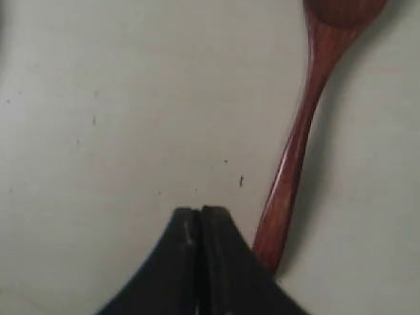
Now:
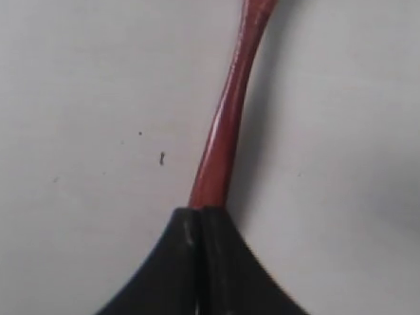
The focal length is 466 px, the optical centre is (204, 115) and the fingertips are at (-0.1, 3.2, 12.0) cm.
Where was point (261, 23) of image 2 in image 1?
[321, 83]
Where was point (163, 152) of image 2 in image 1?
[242, 175]
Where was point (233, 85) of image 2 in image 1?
[299, 128]
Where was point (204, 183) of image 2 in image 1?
[274, 201]
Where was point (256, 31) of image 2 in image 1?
[318, 90]
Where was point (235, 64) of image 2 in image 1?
[300, 113]
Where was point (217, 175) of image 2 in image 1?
[284, 198]
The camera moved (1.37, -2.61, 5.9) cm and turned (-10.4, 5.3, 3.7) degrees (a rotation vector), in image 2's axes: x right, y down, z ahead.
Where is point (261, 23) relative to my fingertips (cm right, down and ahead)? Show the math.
Same point in image 1: (321, 83)
Lens distortion: small
Without the rotation = (321, 83) rotated by (10.4, -5.3, -3.7) degrees = (274, -9)
Shift in y = -9 - 23 = -32 px
Pixels from centre = -9 - 115 = -124 px
Depth = (focal length × move down - pixels from centre × move ahead) / shift = (466 × (-2.61) - (-124) × 5.9) / (-32) = (-1216.26 - (-731.6)) / (-32) = -484.66 / (-32) = 15.1 cm
Right of the camera = (x - centre x) × depth / focal length = (261 - 204) × 15.1 / 466 = 1.8 cm
Down from the camera = (y - centre y) × depth / focal length = (23 - 115) × 15.1 / 466 = -3.0 cm
From the fingertips = (right, down, depth) - fingertips = (1.8, -3.0, 15.1) - (-0.1, 3.2, 12.0) = (1.9, -6.2, 3.1) cm
Between the fingers? no
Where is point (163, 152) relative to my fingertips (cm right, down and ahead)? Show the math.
Same point in image 1: (242, 175)
Lens distortion: small
Without the rotation = (242, 175) rotated by (10.4, -5.3, -3.7) degrees = (200, 89)
Shift in y = 89 - 152 = -63 px
Pixels from centre = 89 - 115 = -26 px
Depth = (focal length × move down - pixels from centre × move ahead) / shift = (466 × (-2.61) - (-26) × 5.9) / (-63) = (-1216.26 - (-153.4)) / (-63) = -1062.86 / (-63) = 16.9 cm
Right of the camera = (x - centre x) × depth / focal length = (163 - 204) × 16.9 / 466 = -1.5 cm
Down from the camera = (y - centre y) × depth / focal length = (152 - 115) × 16.9 / 466 = 1.3 cm
From the fingertips = (right, down, depth) - fingertips = (-1.5, 1.3, 16.9) - (-0.1, 3.2, 12.0) = (-1.4, -1.9, 4.9) cm
Between the fingers? no
